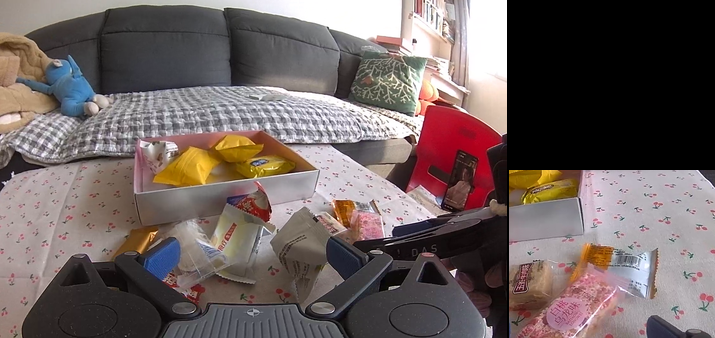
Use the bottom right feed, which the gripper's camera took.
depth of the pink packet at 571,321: 144 mm
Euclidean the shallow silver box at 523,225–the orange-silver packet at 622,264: 121 mm
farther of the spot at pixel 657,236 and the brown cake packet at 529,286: the spot at pixel 657,236
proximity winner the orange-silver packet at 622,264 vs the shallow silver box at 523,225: the orange-silver packet
